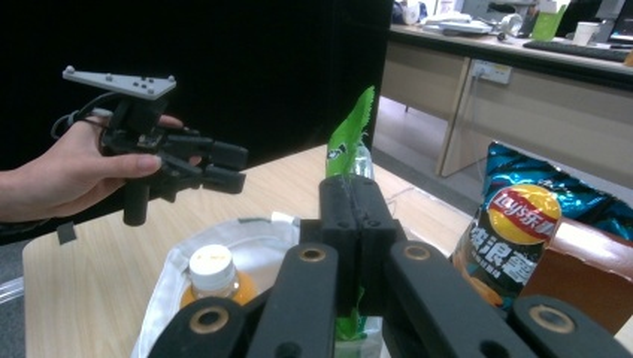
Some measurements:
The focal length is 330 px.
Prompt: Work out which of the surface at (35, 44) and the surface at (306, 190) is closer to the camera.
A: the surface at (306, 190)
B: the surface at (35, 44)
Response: A: the surface at (306, 190)

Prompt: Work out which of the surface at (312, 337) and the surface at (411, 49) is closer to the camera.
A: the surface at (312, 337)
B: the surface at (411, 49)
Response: A: the surface at (312, 337)

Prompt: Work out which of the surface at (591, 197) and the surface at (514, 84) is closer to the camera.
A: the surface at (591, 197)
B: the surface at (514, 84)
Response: A: the surface at (591, 197)

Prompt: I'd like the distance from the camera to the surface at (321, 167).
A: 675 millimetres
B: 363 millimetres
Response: A: 675 millimetres

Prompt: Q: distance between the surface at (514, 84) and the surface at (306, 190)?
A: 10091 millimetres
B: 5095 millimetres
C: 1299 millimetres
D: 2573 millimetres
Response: C: 1299 millimetres

